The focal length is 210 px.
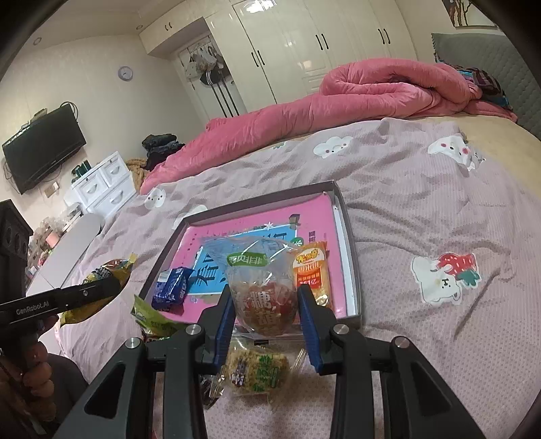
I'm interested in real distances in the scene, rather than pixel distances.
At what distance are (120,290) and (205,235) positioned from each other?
8.75 inches

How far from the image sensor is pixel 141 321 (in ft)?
0.69

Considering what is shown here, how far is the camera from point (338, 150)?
430mm

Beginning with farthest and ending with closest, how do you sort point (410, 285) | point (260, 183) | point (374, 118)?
point (374, 118)
point (260, 183)
point (410, 285)

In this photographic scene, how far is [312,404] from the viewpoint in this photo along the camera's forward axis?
0.13m

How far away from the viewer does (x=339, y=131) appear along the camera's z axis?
1.463ft

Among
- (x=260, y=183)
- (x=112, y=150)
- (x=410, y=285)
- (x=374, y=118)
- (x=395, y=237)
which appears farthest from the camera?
(x=112, y=150)

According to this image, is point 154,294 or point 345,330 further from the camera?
point 154,294

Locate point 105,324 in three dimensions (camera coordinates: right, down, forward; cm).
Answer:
(-30.9, 16.7, 27.7)

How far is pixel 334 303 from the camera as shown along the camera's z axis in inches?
7.49

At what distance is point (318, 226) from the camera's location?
0.28 meters

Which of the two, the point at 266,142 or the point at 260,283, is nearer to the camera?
the point at 260,283

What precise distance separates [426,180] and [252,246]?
0.29 metres

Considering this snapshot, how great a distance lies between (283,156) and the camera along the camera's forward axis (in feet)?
1.62

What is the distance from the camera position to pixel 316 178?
35.3cm

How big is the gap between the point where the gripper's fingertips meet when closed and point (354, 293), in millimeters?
102

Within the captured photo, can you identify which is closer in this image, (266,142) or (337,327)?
(337,327)

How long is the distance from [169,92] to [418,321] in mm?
3430

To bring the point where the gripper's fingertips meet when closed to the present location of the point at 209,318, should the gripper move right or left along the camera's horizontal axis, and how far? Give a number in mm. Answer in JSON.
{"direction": "left", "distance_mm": 27}

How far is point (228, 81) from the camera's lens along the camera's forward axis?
8.181 feet

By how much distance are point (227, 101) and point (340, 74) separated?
8.758 ft

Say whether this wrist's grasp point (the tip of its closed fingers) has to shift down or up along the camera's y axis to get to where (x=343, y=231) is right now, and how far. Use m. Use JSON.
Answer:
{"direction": "up", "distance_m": 0.043}

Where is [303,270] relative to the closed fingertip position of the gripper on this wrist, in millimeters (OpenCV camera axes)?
(35, -1, 80)

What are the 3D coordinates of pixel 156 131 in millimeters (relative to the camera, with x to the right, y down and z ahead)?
(-1400, -1305, 2081)

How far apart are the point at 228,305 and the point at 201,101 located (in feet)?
12.00

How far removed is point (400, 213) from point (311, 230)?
128mm

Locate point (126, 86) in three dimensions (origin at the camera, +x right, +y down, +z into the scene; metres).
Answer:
(-1.673, -1.771, 1.535)
